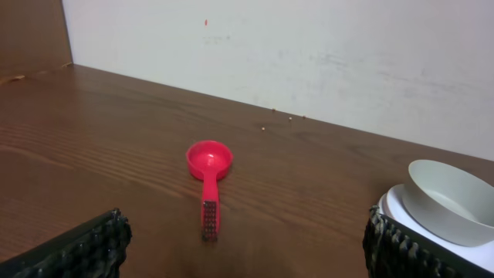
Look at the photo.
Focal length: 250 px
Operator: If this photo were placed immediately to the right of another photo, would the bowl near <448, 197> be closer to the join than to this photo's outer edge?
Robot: no
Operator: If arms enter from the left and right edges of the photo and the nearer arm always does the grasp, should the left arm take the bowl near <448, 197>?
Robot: no
